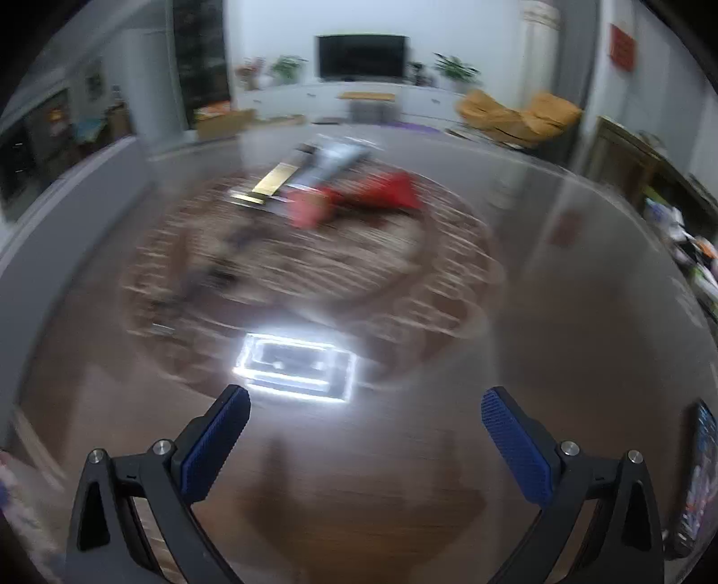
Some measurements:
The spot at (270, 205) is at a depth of 0.25m.
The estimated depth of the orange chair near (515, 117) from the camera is 1.28m.
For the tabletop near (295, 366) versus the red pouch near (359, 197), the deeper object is the red pouch.
